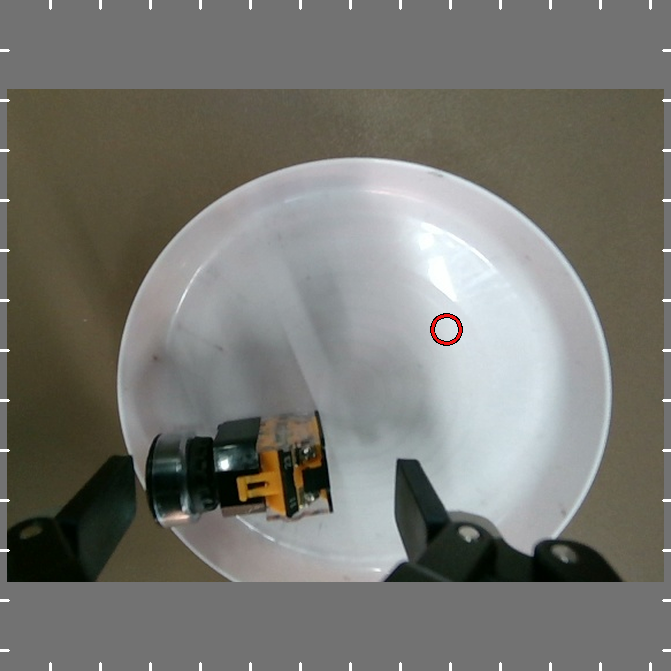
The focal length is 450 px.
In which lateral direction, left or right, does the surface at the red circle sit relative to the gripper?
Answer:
right
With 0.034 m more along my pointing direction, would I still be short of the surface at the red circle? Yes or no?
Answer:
No.
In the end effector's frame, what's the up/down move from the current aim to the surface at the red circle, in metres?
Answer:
up 0.049
